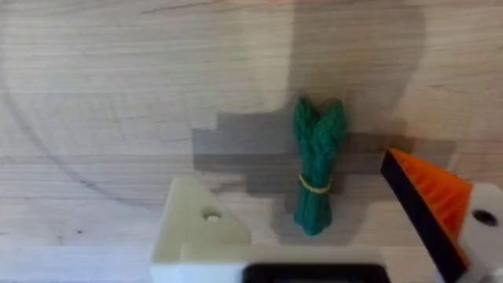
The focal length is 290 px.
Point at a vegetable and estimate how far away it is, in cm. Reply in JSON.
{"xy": [316, 164], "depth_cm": 17.7}
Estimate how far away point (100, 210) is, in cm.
23.1
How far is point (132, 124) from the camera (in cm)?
19.4
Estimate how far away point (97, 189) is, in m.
0.221
